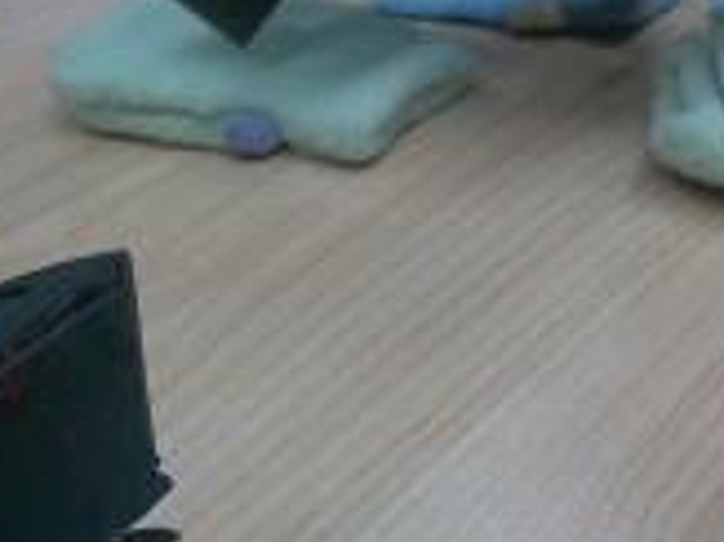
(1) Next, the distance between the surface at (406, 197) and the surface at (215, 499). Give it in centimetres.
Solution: Just about 10.2 cm.
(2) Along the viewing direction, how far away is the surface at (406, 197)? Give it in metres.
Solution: 0.250 m, roughly.
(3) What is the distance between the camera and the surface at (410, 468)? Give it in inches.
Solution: I'd say 6.9 in.
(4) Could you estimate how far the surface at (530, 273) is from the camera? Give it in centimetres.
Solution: Looks like 21.7 cm.
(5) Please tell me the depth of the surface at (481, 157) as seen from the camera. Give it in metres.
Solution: The surface at (481, 157) sits about 0.263 m away.
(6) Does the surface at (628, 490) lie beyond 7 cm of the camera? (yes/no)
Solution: yes
